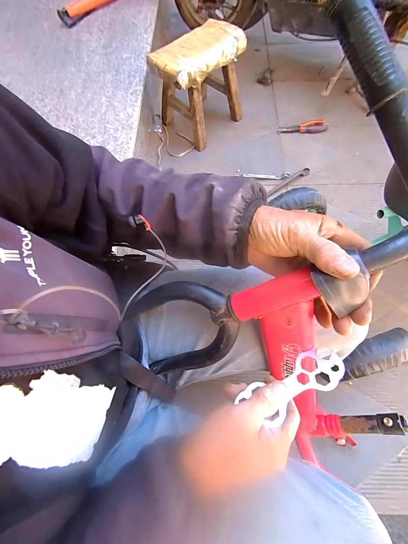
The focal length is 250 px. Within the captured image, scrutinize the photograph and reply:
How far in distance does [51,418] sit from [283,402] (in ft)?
0.699

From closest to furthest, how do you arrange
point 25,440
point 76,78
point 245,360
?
point 25,440 → point 245,360 → point 76,78

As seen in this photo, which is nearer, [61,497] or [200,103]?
[61,497]

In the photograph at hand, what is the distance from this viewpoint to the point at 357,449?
1.691 feet

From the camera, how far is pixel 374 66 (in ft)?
0.555

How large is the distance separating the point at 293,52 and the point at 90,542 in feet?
5.193

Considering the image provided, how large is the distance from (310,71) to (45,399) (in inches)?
56.79

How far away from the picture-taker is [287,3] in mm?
876

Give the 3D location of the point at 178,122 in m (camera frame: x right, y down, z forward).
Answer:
(-0.097, -0.586, 1.004)

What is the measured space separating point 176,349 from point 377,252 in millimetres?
284

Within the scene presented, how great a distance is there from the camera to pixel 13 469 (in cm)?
18.4

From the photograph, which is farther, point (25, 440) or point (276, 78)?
point (276, 78)

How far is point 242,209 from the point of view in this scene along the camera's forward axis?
236 mm

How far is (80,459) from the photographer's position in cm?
22.0

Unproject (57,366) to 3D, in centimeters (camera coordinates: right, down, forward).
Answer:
(-10.1, 6.6, 17.3)

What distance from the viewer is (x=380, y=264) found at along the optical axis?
0.193 meters

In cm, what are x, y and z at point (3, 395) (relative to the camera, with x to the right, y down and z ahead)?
(-14.6, 9.1, 18.4)

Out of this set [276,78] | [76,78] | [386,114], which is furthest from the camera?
[276,78]

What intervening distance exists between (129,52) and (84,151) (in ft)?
3.150

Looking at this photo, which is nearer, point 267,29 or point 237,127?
point 237,127

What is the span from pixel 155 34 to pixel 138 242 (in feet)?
4.927

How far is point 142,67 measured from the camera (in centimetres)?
88.5

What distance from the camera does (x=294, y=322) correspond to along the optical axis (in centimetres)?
24.6
